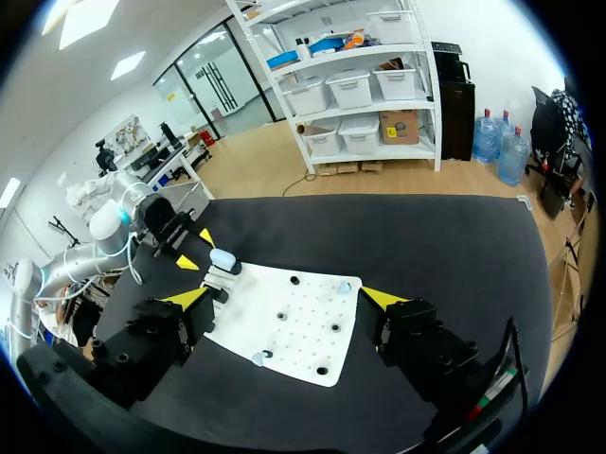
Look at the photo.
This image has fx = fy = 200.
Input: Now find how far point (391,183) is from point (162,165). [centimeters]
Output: 210.1 cm
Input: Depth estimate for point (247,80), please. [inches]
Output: 116.5 in
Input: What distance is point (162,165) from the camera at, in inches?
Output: 65.4 in
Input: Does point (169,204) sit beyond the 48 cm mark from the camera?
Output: No
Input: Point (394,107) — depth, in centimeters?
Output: 107.6 cm
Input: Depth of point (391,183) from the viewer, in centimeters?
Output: 139.4 cm
